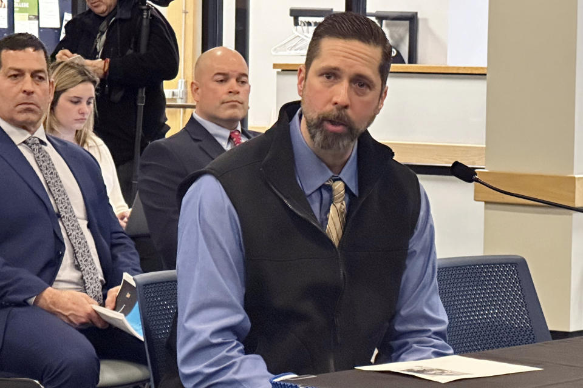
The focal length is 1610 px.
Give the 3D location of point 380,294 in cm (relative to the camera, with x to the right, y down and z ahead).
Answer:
(17, 20, 311)

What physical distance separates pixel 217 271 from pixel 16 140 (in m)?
2.34

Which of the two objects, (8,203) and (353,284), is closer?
(353,284)

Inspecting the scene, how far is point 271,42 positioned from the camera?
9374 mm

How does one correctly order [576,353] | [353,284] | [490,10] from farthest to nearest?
[490,10], [353,284], [576,353]

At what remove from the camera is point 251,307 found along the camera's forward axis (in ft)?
9.69

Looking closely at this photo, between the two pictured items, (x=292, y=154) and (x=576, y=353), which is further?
(x=292, y=154)

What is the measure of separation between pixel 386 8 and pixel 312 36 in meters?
6.70

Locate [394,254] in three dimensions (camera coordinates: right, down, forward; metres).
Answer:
(0.20, 0.12, 3.17)

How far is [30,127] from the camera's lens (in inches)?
202

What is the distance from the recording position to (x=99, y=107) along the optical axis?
774cm

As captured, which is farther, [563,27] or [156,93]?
[156,93]

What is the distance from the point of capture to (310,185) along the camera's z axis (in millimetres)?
3118

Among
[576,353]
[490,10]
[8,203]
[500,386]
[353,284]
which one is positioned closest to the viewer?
[500,386]

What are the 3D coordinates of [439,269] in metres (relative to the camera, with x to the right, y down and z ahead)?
(0.34, 0.17, 3.63)

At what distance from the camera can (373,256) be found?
10.2 feet

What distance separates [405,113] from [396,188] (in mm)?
4735

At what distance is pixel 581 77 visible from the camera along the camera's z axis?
5499 millimetres

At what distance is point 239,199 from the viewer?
2958mm

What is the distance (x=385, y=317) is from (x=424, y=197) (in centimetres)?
33

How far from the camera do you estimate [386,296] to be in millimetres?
3131

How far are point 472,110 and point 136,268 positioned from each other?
2924mm

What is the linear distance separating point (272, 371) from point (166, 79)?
479cm
